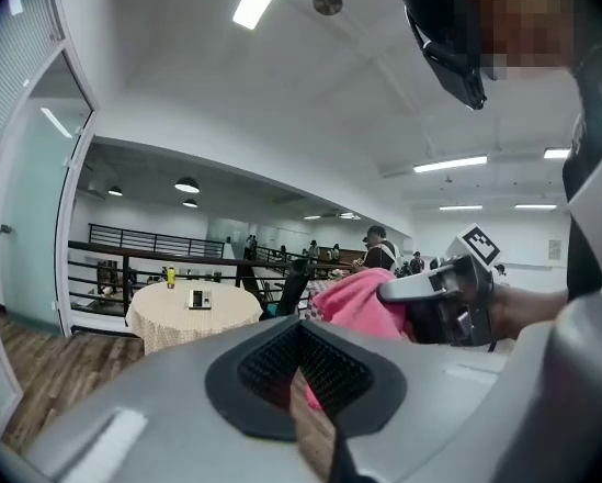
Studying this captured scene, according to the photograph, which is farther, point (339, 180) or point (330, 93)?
point (339, 180)

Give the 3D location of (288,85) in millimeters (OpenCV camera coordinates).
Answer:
(-213, -2938, 2392)

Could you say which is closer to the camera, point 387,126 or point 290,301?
point 290,301

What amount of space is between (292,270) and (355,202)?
2.788 m

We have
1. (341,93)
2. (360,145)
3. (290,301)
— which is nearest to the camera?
(290,301)

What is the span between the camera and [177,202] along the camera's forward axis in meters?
6.053

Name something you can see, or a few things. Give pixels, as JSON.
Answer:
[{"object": "cloth", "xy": [349, 294]}]

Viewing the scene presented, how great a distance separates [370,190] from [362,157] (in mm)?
943

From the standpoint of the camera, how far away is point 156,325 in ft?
2.494

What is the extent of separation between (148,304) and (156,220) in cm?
768.2

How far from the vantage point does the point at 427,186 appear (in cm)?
461.9

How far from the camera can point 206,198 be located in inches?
267.63

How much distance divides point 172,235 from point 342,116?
8280 mm

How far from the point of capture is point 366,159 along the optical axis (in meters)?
4.255

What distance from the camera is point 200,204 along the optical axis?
6.652 metres

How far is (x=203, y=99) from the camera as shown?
1794 millimetres

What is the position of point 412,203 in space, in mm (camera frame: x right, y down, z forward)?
(4644, -1553, 6038)

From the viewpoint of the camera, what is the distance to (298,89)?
2.468 meters
